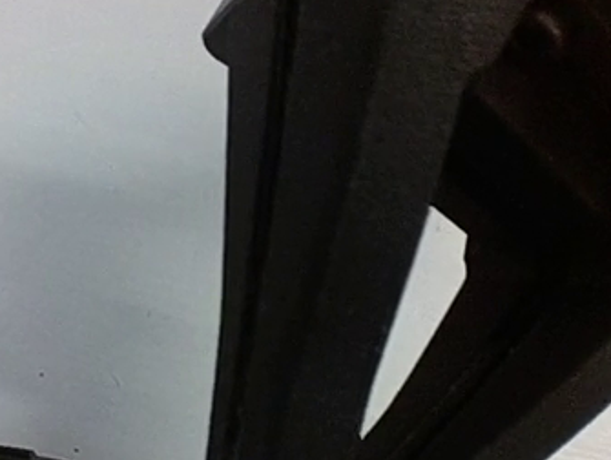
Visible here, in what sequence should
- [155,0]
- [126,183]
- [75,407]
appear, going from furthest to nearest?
[155,0] → [126,183] → [75,407]

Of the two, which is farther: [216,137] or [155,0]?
[155,0]

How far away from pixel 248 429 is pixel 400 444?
0.02 meters

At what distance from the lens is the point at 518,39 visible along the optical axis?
57 mm

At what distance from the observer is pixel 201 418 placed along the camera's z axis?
19.5 cm

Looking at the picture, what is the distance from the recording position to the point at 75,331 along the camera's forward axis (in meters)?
0.21

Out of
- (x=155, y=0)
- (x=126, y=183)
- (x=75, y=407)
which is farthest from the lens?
(x=155, y=0)

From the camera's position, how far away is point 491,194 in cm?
7.7

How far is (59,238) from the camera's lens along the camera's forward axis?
0.757 feet

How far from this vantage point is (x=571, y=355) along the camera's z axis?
6.7cm

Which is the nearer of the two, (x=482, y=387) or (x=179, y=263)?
(x=482, y=387)

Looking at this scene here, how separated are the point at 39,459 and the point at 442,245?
186 mm

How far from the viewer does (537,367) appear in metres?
0.07

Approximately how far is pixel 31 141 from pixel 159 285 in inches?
3.95

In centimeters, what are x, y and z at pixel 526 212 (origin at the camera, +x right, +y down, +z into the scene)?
(2.8, -0.2, 7.5)

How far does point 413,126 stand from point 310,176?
0.034 feet

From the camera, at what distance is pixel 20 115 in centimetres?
27.3

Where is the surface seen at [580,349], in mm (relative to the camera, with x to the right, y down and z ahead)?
(32, 13, 67)

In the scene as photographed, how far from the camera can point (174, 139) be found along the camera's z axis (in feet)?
0.92

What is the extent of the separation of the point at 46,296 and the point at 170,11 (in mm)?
211

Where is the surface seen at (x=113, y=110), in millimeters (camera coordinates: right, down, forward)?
(-91, -59, 286)

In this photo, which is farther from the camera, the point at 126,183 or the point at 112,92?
the point at 112,92

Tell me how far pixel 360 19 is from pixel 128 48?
30.0 centimetres
